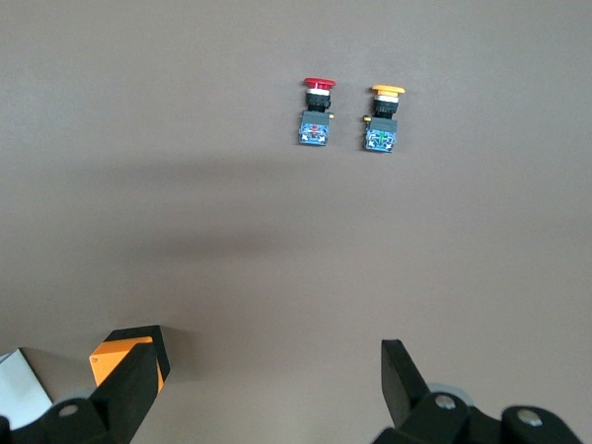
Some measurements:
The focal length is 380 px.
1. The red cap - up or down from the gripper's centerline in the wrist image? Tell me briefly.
Up, in the camera frame.
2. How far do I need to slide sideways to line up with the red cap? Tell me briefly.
Probably 1.5 inches to the right.
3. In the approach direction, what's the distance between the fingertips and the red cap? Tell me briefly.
11.9 inches more.
